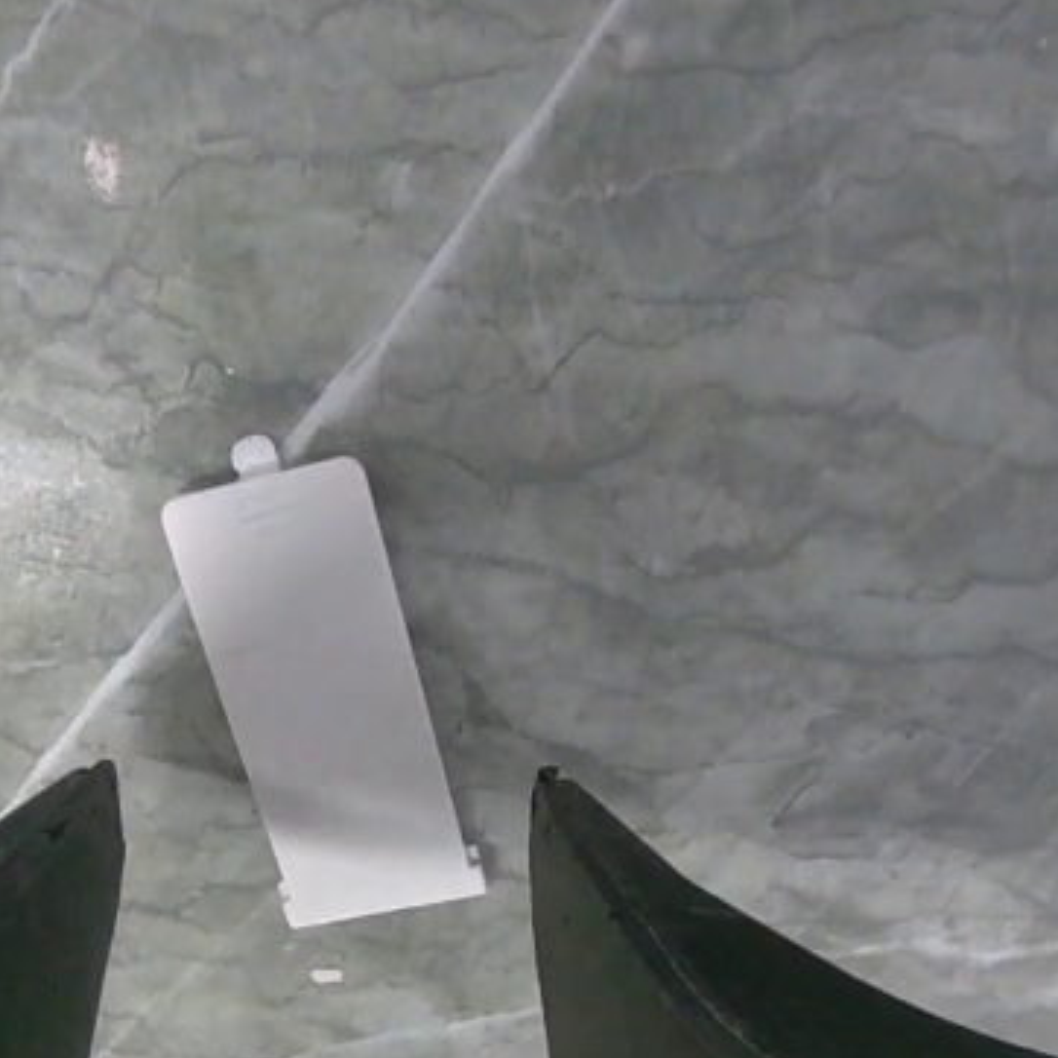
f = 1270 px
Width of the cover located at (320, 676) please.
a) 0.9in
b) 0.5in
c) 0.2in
a)
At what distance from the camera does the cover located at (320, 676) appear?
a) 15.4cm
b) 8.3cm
a)
